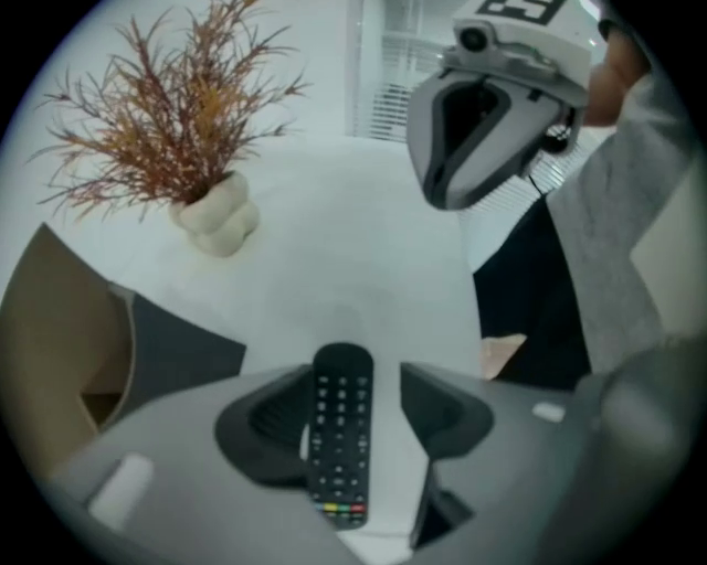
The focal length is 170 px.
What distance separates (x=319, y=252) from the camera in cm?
19.5

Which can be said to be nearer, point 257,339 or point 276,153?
point 257,339

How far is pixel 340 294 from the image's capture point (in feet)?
0.550

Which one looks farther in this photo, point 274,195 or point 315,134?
point 315,134

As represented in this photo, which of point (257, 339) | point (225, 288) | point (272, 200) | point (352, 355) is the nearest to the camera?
point (352, 355)

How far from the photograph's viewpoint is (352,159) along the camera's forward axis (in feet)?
1.213

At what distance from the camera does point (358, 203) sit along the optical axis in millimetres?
258

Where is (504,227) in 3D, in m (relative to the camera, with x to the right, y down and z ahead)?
(0.765, -0.284, 0.659)

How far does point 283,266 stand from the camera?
7.12 inches

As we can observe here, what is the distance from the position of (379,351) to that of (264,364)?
0.331 ft

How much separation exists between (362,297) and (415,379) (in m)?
0.102

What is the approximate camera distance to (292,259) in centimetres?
18.7

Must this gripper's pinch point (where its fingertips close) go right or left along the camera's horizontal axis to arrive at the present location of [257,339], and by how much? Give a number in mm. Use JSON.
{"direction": "left", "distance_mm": 96}

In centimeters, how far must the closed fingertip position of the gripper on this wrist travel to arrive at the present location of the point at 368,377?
1.3

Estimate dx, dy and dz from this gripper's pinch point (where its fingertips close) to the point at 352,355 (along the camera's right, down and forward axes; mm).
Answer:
(-9, -1, 4)

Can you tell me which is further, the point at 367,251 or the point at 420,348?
the point at 367,251

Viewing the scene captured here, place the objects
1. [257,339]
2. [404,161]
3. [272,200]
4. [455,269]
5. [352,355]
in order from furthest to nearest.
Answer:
1. [404,161]
2. [272,200]
3. [455,269]
4. [257,339]
5. [352,355]

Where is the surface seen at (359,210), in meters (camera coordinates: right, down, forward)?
(0.008, -0.114, 0.248)

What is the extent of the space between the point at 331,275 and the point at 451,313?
0.134 meters

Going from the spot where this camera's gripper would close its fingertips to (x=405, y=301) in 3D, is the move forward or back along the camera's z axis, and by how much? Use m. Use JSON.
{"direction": "forward", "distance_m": 0.057}

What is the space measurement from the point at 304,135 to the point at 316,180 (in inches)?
18.55

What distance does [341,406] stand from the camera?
9.7cm

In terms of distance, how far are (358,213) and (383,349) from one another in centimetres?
19.6

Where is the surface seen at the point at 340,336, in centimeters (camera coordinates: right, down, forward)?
(-1.2, 4.7, 14.5)

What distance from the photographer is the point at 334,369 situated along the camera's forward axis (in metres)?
0.108

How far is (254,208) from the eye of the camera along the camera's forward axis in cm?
19.5

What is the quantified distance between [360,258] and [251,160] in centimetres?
48.1
